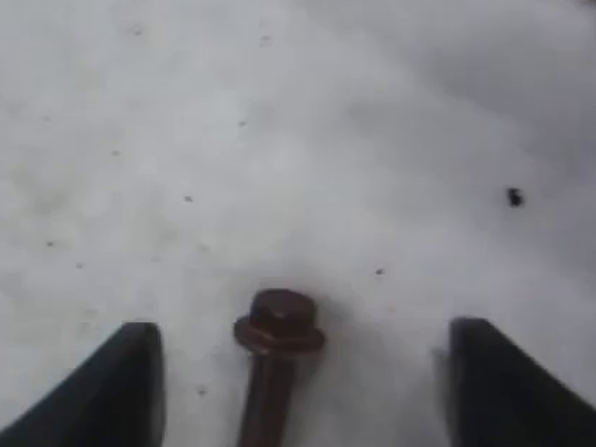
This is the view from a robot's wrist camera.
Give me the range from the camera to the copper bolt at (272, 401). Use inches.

6.3 in

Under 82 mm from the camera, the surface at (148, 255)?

Nope

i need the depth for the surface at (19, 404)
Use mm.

173 mm

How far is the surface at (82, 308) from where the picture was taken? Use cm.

17.0 cm

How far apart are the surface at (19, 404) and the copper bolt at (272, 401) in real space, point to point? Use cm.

6.2 cm

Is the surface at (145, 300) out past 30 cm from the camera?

Nope

